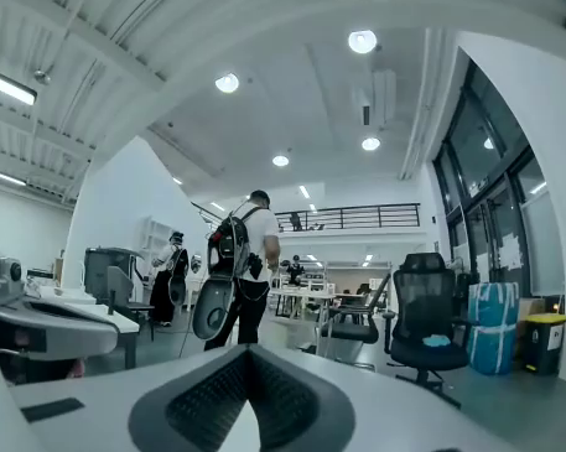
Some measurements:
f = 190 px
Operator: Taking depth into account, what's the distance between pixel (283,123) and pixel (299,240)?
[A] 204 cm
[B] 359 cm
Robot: B
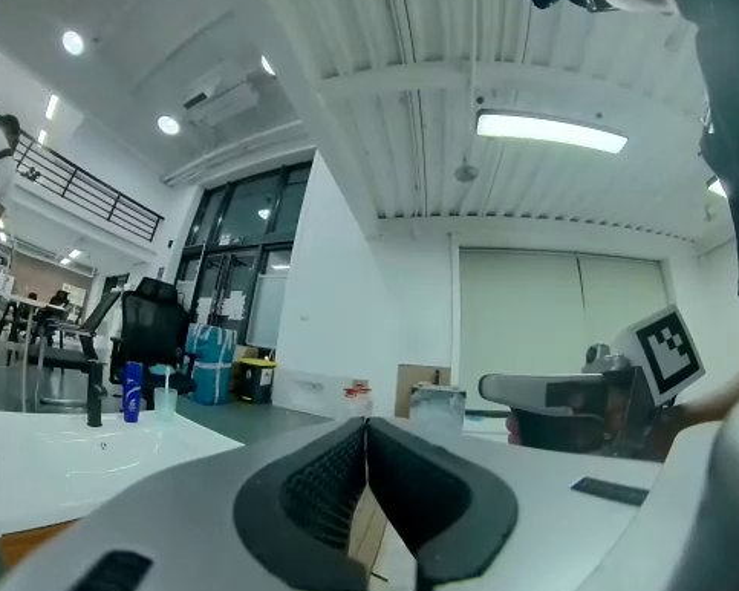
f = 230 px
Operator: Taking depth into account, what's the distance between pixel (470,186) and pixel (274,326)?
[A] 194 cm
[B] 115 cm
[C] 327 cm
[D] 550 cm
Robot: C
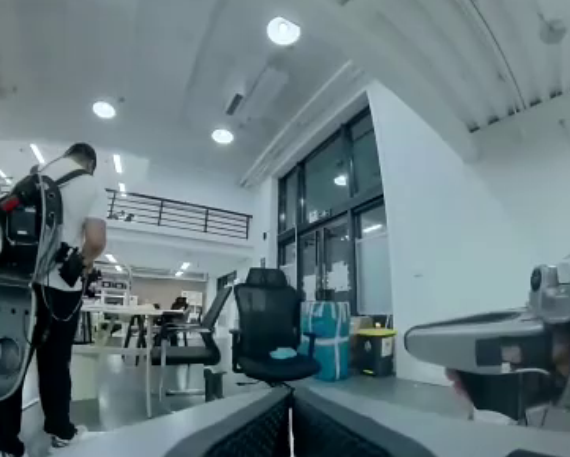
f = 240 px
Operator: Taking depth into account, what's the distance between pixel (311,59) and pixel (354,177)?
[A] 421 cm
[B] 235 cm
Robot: B
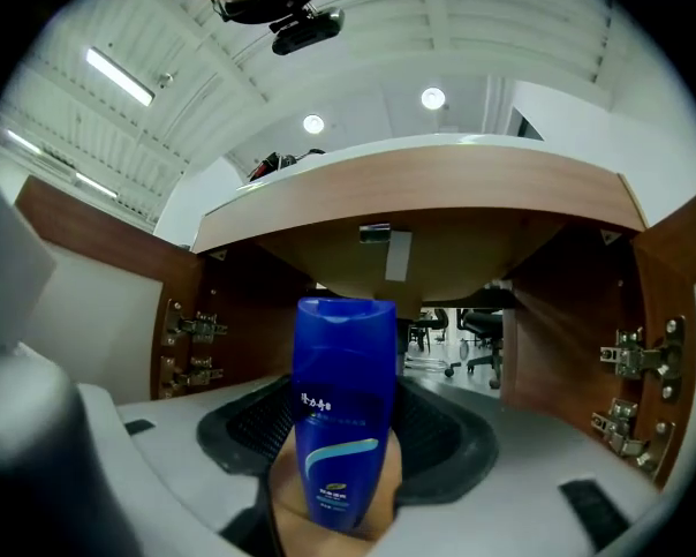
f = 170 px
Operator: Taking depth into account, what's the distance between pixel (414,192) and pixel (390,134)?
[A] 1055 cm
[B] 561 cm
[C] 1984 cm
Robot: B
